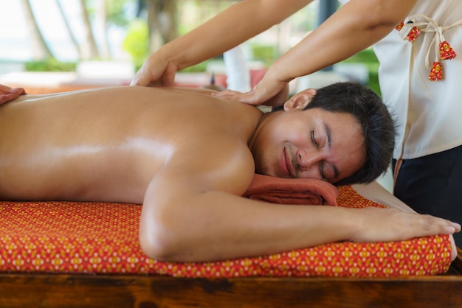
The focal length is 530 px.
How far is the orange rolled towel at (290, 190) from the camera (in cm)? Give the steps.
Opposite edges: (248, 187), (338, 195)
True span ≈ 27.0 cm
Span in pixels = √((338 − 248)² + (195 − 187)²) = 90 px
Distance from the camera = focal length × true span ÷ span in pixels = 530 × 27.0 ÷ 90 = 159.0 cm
